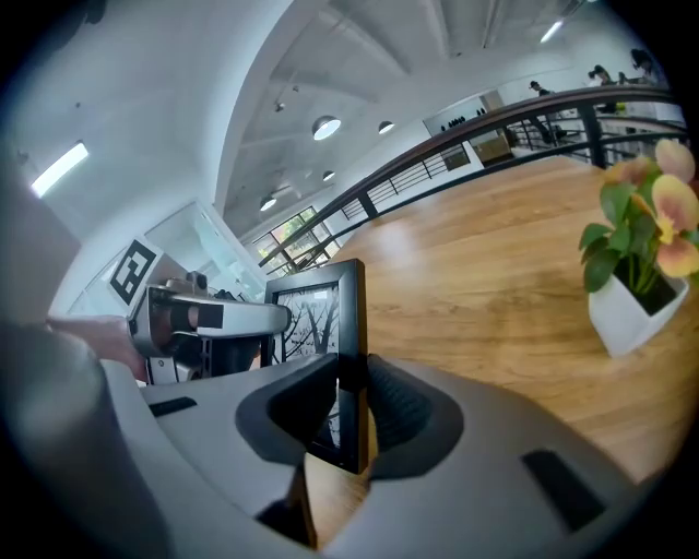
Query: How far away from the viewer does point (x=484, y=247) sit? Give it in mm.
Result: 231 millimeters
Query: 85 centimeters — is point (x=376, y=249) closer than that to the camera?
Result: yes
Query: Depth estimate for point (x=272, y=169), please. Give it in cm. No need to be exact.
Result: 382 centimeters
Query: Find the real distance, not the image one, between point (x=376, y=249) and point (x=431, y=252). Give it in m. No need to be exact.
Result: 0.21 meters
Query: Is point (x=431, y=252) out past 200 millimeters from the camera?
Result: yes
